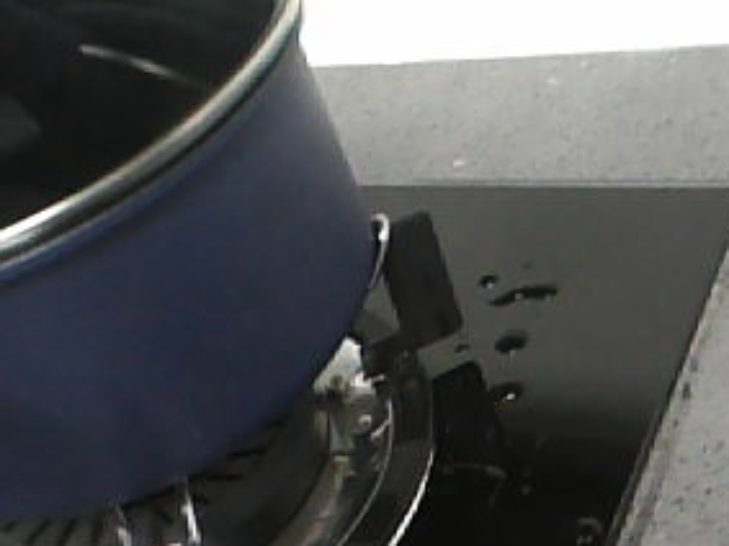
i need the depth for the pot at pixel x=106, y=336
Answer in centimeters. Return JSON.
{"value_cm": 27.7}

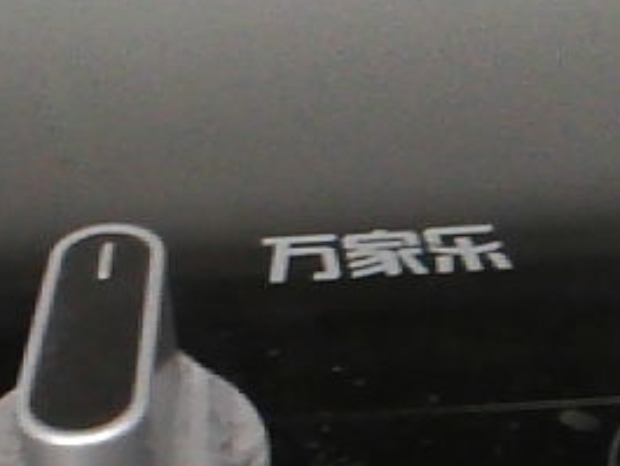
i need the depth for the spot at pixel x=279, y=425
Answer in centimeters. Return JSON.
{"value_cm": 19.7}

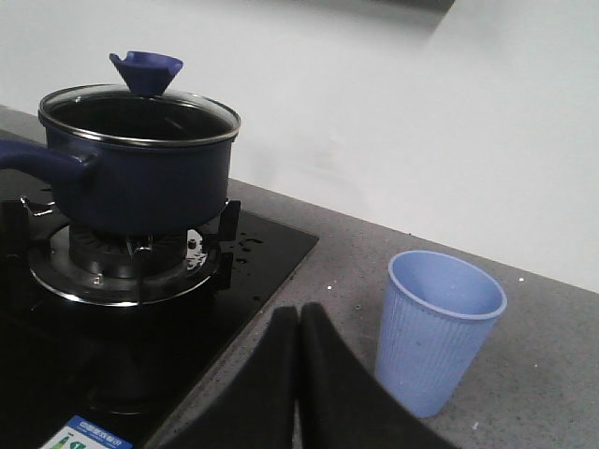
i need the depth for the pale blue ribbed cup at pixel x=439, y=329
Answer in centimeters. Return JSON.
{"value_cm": 29.4}

